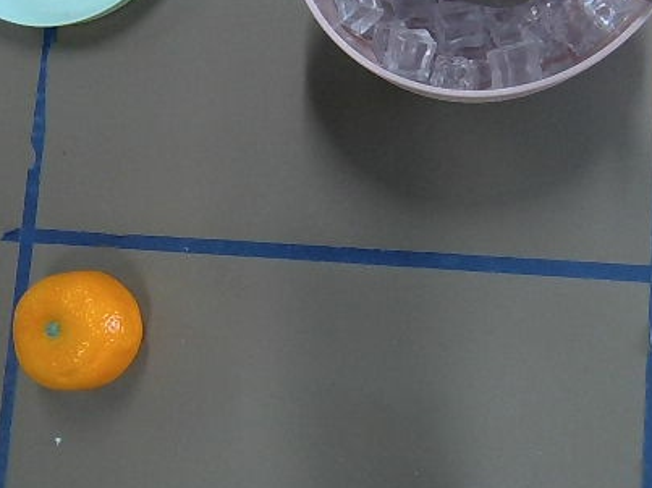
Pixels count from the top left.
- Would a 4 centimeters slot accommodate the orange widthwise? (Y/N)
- N
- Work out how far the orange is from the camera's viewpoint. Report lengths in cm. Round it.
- Approx. 43 centimeters
